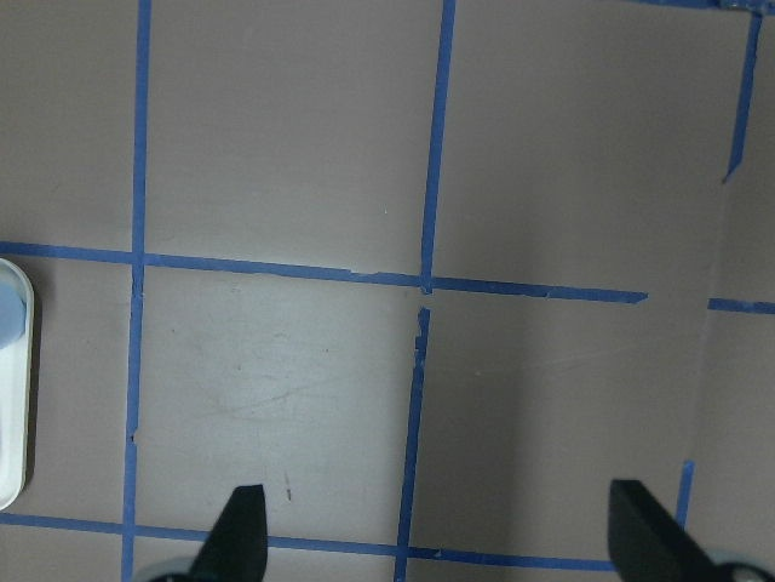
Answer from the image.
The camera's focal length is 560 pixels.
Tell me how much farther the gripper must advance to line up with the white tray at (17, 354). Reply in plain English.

The white tray: 30.0 cm.

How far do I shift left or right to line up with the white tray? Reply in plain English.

Roughly 32.4 cm left.

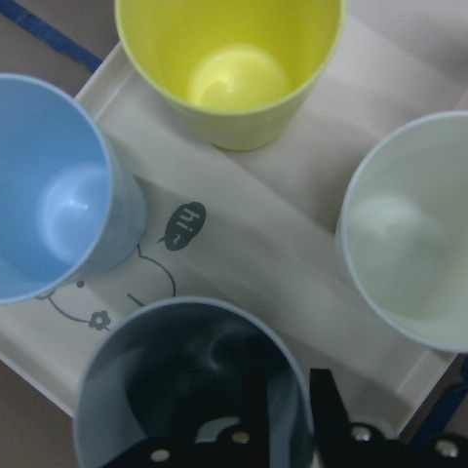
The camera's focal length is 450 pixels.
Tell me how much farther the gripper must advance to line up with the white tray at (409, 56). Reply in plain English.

The white tray: 8.6 cm.

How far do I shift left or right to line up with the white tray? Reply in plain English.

Roughly 6.6 cm right.

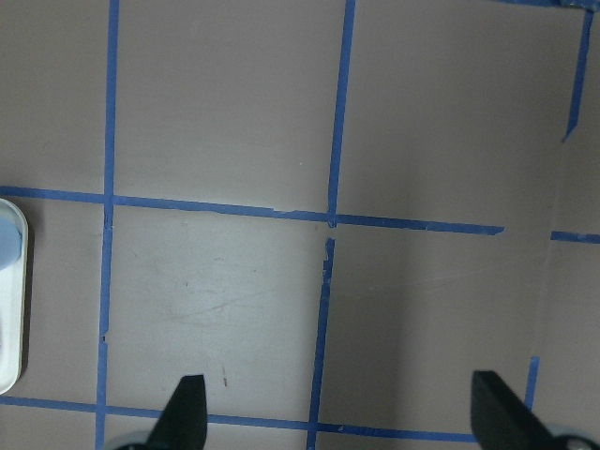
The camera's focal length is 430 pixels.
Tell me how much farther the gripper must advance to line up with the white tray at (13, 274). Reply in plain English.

The white tray: 30.1 cm.

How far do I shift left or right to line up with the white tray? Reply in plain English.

Roughly 32.5 cm left.

